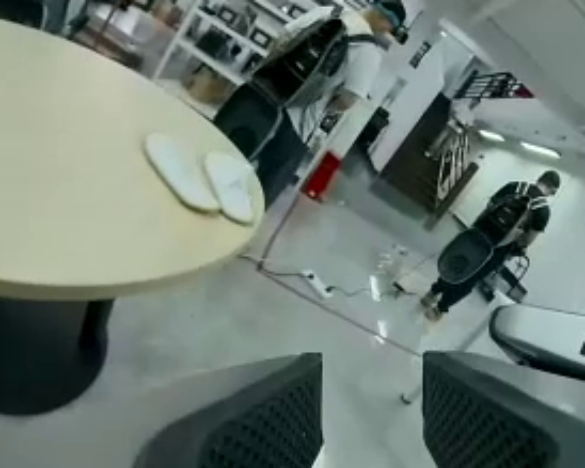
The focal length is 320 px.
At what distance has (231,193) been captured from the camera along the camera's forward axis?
27.45 inches

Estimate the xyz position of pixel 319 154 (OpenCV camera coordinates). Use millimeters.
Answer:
(266, -835, 3355)

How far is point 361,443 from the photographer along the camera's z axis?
1.269 meters

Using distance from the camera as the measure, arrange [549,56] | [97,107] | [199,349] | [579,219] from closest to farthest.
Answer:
1. [97,107]
2. [199,349]
3. [549,56]
4. [579,219]

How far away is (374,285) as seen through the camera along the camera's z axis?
262.0 centimetres

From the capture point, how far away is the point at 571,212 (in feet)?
12.832

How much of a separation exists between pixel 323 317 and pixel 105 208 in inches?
63.16

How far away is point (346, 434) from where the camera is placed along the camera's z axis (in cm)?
127.9

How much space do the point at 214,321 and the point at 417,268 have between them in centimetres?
273.7

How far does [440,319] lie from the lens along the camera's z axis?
2722 millimetres

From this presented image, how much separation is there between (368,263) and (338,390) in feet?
5.161

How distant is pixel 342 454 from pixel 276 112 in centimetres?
150.1

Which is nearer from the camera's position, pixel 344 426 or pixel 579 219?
pixel 344 426

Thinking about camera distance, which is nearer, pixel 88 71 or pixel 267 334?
pixel 88 71

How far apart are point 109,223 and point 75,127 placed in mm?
282

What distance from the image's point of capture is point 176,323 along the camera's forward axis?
135.1 centimetres

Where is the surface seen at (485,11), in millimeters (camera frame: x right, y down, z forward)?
(1915, -2332, 2479)

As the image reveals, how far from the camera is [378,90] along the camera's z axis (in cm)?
342.6

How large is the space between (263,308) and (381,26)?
1618mm

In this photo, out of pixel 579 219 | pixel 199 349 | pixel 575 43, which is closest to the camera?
pixel 199 349

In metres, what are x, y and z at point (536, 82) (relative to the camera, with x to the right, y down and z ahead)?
(3.009, -1.906, 3.015)

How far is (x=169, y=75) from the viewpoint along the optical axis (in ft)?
12.359

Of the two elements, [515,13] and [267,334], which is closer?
[267,334]
